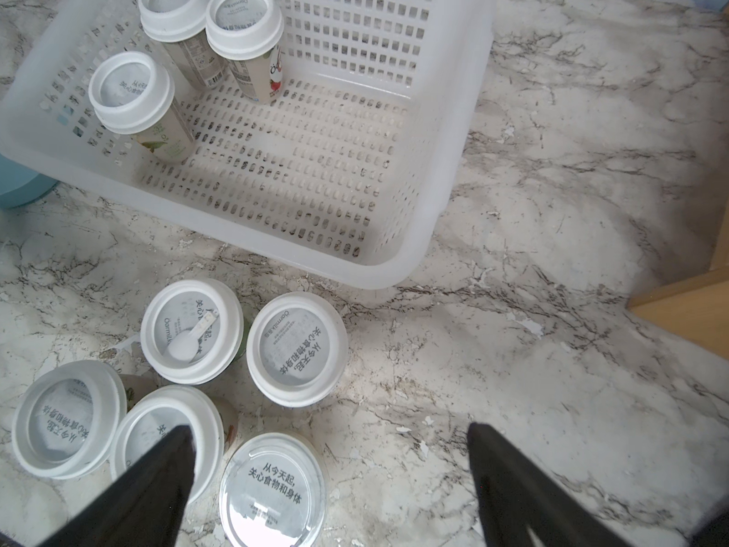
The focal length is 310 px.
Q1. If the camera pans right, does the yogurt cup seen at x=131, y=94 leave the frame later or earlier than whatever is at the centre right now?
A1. Earlier.

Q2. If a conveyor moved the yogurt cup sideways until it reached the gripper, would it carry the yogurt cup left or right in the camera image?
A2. Right.

